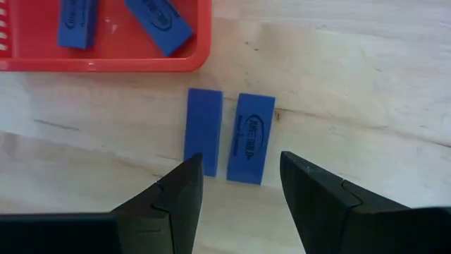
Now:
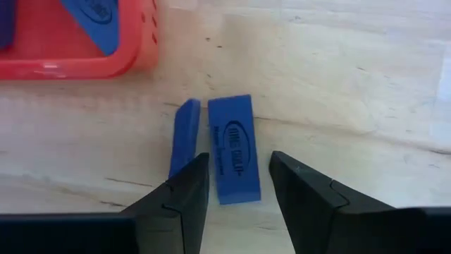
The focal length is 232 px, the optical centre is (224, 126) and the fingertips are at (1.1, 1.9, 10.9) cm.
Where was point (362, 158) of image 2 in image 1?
[376, 148]
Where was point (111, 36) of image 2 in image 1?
[170, 40]
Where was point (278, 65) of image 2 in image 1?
[305, 66]
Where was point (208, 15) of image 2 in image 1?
[247, 24]
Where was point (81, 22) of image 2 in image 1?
[147, 28]
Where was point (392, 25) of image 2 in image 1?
[410, 33]
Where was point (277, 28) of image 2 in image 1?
[306, 35]
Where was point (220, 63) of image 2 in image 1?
[255, 63]
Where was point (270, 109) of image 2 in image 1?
[297, 103]
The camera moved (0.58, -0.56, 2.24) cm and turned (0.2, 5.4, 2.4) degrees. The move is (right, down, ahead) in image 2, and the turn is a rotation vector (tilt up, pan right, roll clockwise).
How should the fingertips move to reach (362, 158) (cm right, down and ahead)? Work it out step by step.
Same point in image 1: (376, 148)
Lens distortion: small
Corrected for the turn = (376, 148) rotated by (-0.2, -5.4, -2.4) degrees = (347, 142)
Shift in y = 142 - 158 = -16 px
Pixels from centre = 142 - 126 = 16 px
Depth = (focal length × move down - pixels from centre × move ahead) / shift = (232 × (-0.56) - 16 × 2.24) / (-16) = (-129.92 - 35.84) / (-16) = -165.76 / (-16) = 10.4 cm
Right of the camera = (x - centre x) × depth / focal length = (362 - 224) × 10.4 / 232 = 6.2 cm
Down from the camera = (y - centre y) × depth / focal length = (158 - 126) × 10.4 / 232 = 1.4 cm
Offset = (right, down, depth) - fingertips = (6.2, 1.4, 10.4) - (1.1, 1.9, 10.9) = (5.1, -0.5, -0.5) cm
Between the fingers? no
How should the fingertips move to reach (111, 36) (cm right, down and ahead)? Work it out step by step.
Same point in image 1: (170, 40)
Lens distortion: small
Corrected for the turn = (170, 40) rotated by (-0.2, -5.4, -2.4) degrees = (143, 41)
Shift in x = 143 - 111 = 32 px
Pixels from centre = 143 - 224 = -81 px
Depth = (focal length × move right - pixels from centre × move ahead) / shift = (232 × 0.58 - (-81) × 2.24) / 32 = (134.56 - (-181.44)) / 32 = 316 / 32 = 9.9 cm
Right of the camera = (x - centre x) × depth / focal length = (111 - 224) × 9.9 / 232 = -4.8 cm
Down from the camera = (y - centre y) × depth / focal length = (36 - 126) × 9.9 / 232 = -3.8 cm
Offset = (right, down, depth) - fingertips = (-4.8, -3.8, 9.9) - (1.1, 1.9, 10.9) = (-5.9, -5.7, -1.0) cm
Between the fingers? no
